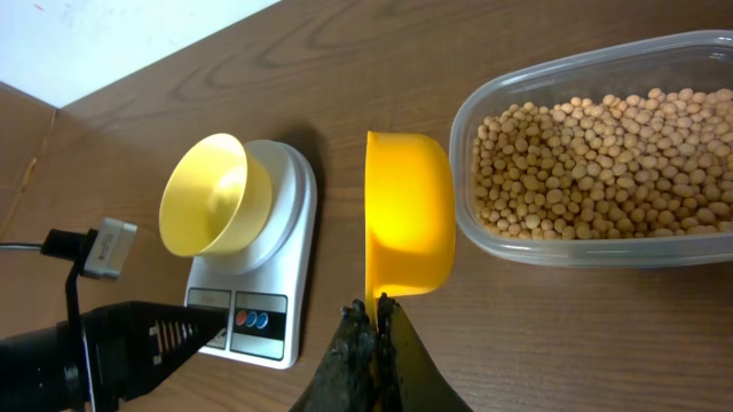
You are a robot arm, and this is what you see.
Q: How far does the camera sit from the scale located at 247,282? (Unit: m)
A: 0.355 m
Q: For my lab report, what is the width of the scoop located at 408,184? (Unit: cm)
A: 2.5 cm
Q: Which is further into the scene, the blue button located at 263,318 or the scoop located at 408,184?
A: the blue button
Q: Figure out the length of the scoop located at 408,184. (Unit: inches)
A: 1.9 in
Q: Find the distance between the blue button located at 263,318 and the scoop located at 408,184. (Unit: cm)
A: 27.6 cm
